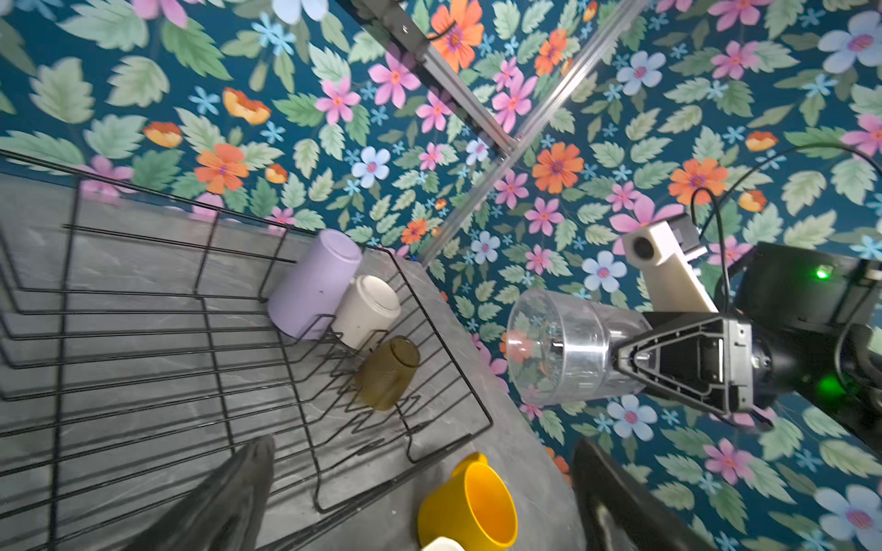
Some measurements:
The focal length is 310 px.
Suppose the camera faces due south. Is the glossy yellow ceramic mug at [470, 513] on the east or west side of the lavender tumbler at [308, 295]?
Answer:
West.
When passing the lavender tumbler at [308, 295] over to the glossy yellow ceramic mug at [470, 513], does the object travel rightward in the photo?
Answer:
Yes.
